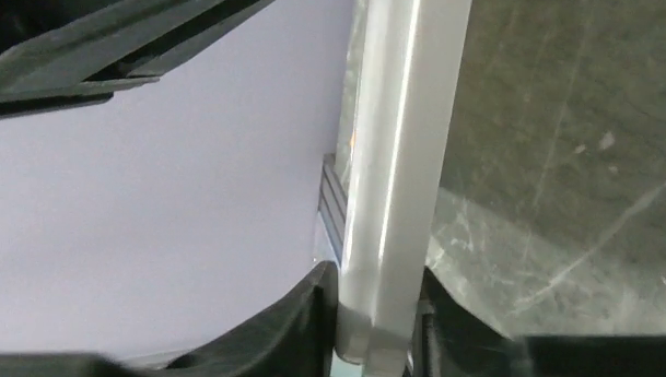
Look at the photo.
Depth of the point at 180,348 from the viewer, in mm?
~650 mm
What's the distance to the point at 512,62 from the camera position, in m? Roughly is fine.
~0.21 m
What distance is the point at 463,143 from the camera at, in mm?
~251 mm
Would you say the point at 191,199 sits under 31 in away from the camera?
yes
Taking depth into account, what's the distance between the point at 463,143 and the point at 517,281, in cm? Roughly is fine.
~8 cm
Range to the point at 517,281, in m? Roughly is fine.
~0.21 m
